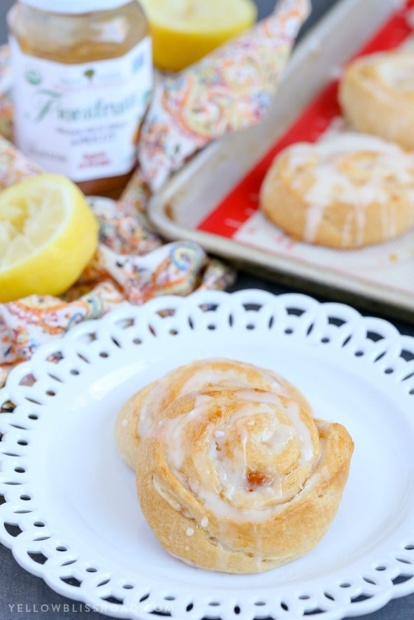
**Question:** What width must the gripper clear to close on the jar label at (81,112)? Reply in plain English.
**Answer:** That'd be about 7.0 cm.

**Question:** how far away is the jar label at (81,112) from the camera in this shot
Reply in plain English.
**Answer:** 63.8 cm from the camera.

